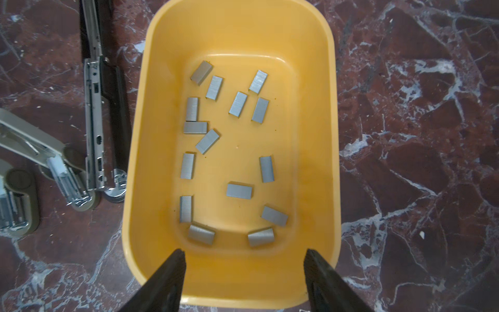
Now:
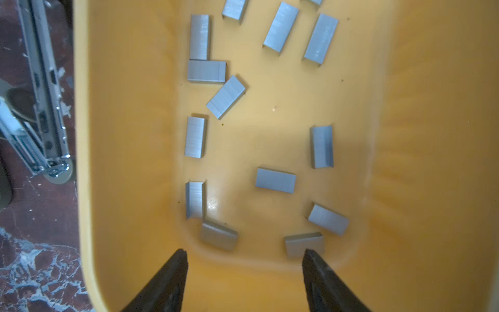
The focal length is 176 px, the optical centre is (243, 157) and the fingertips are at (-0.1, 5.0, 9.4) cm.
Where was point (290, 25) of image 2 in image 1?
[243, 103]
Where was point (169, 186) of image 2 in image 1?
[168, 199]
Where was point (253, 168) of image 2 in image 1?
[225, 184]
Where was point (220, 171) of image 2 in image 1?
[203, 187]
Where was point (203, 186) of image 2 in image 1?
[191, 198]
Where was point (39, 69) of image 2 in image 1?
[90, 136]
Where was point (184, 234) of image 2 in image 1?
[178, 235]
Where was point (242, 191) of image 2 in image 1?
[218, 200]
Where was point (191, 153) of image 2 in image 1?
[185, 176]
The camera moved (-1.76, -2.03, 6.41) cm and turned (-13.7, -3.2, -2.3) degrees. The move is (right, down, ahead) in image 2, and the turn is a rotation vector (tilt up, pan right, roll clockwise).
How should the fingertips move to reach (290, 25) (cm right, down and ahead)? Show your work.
In image 1: (243, 103)
Lens distortion: small
With the camera's turn undone = (243, 103) rotated by (13.7, 3.2, 2.3) degrees = (257, 52)
Parallax in x = 257 - 290 = -33 px
Pixels from centre = 257 - 243 = 14 px
Depth = (focal length × move right - pixels from centre × move ahead) / parallax = (176 × (-1.76) - 14 × 6.41) / (-33) = (-309.76 - 89.74) / (-33) = -399.5 / (-33) = 12.1 cm
Right of the camera ≈ 3.3 cm
Down from the camera ≈ -8.5 cm
Offset = (right, down, depth) - fingertips = (3.3, -8.5, 12.1) - (-0.1, 5.0, 9.4) = (3.4, -13.5, 2.7) cm
Between the fingers? no
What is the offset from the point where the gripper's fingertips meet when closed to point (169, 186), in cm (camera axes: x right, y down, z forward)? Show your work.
In image 1: (168, 199)
Lens distortion: small, but non-square pixels can throw off triangulation
Estimated depth ≈ 12.6 cm
Right of the camera = (x - centre x) × depth / focal length = (169 - 243) × 12.6 / 176 = -5.3 cm
Down from the camera = (y - centre y) × depth / focal length = (186 - 157) × 12.6 / 176 = 2.1 cm
Offset = (right, down, depth) - fingertips = (-5.3, 2.1, 12.6) - (-0.1, 5.0, 9.4) = (-5.2, -2.9, 3.2) cm
Between the fingers? no
